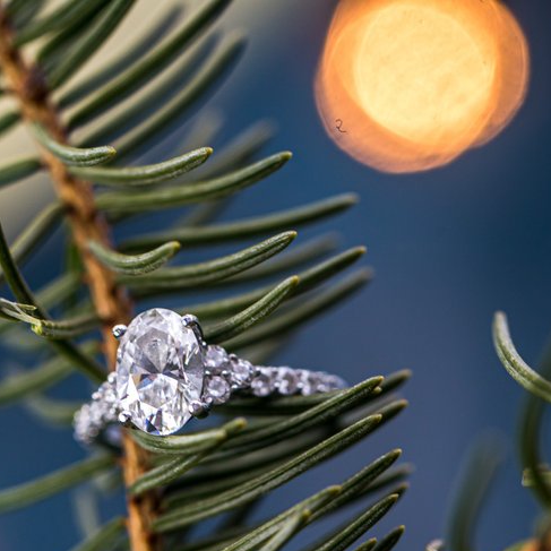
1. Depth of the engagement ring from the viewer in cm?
9.5
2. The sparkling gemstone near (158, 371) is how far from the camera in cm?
9.6
